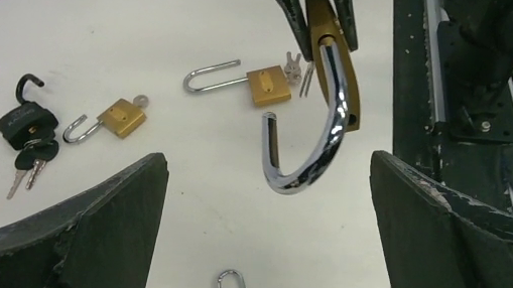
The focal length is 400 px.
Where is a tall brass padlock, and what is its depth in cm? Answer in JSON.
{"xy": [122, 119], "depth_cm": 46.4}
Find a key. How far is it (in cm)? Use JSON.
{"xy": [43, 152], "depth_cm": 44.8}
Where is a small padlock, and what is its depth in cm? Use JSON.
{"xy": [21, 125], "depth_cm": 45.4}
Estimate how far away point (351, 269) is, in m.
0.339
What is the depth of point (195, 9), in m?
0.630
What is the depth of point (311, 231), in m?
0.366
